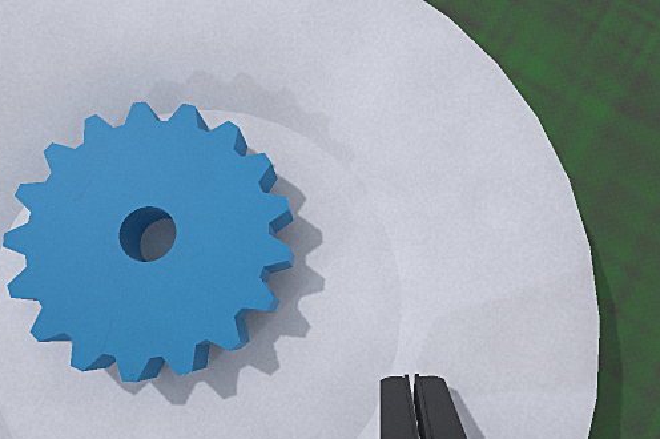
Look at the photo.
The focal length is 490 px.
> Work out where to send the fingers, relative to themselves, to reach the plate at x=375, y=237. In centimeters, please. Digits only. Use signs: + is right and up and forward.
[-0.6, 2.0, 2.4]
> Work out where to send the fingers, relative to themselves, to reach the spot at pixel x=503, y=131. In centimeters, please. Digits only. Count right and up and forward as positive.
[1.8, 4.2, 2.5]
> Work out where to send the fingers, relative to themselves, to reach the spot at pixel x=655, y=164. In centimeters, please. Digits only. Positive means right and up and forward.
[5.8, 3.1, 3.9]
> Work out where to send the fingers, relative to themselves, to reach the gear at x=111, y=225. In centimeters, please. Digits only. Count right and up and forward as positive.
[-5.7, 2.6, 1.5]
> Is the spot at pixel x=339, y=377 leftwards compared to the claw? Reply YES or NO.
YES
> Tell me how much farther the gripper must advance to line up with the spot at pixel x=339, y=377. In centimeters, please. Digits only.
0.7
